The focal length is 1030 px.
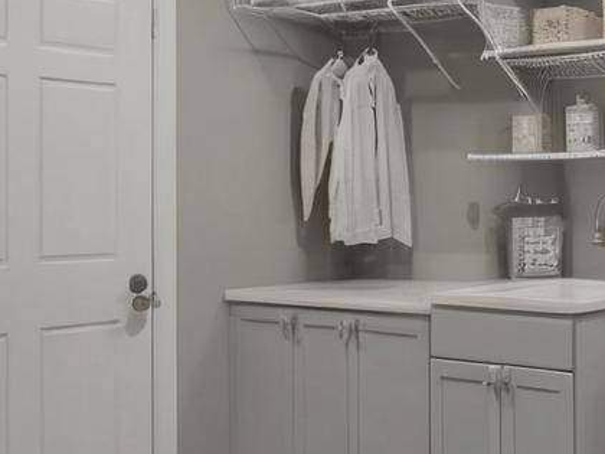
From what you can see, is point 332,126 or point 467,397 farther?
point 332,126

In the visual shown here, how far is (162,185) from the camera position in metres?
3.74

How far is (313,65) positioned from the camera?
427 centimetres

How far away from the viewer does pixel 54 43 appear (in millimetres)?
3486

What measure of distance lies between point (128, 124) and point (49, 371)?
846 millimetres

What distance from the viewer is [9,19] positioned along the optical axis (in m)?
3.39

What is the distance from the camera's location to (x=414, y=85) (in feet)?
14.2

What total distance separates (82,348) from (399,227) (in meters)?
1.26

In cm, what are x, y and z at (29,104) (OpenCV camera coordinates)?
(-83, -39, 343)

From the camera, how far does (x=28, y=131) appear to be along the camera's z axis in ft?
11.2

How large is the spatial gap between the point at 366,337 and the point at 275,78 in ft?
3.86

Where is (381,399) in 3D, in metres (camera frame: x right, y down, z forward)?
(0.27, 0.58, 3.48)

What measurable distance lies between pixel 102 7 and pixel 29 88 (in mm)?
383

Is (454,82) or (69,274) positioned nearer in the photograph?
(69,274)

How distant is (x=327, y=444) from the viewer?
3653 mm

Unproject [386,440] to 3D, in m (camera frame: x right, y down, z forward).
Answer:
(0.29, 0.71, 3.47)

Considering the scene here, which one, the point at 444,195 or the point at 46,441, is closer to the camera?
the point at 46,441

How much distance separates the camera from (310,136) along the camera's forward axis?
4085mm

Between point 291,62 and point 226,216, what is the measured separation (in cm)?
70

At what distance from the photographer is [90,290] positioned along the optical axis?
11.7 feet

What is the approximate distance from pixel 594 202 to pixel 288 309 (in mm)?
1198
